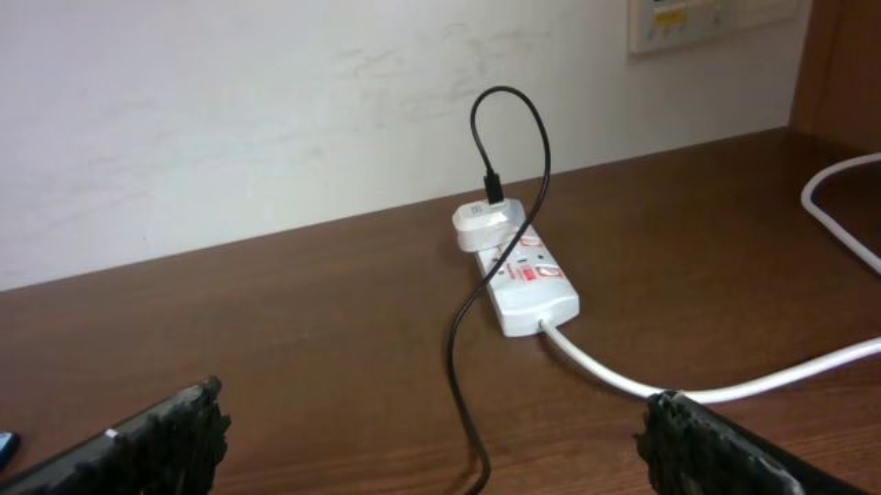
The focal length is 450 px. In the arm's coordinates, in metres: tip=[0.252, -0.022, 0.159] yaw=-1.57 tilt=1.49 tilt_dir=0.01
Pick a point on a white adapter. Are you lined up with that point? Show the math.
White adapter: pixel (481, 219)
Where the gripper would land if lowered straight down: below the image
Offset right in the image ≈ 0.019 m
Offset up in the image ≈ 0.316 m
Image right, in the arm's axes = (cos(yaw), sin(yaw)) = (cos(-1.57), sin(-1.57)) = (0.001, -1.000)
Image up, in the arm's axes = (-sin(yaw), cos(yaw)) = (1.000, 0.001)
Move = offset right × image right + offset up × image up = 0.019 × (0.001, -1.000) + 0.316 × (1.000, 0.001) = (0.316, -0.019) m
New position = tip + move = (0.252, -0.022) + (0.316, -0.019) = (0.568, -0.041) m
Length of the move = √(0.316² + (-0.019)²) = 0.317 m
Lined up (within 0.02 m)? 0.317 ≥ 0.02, so no
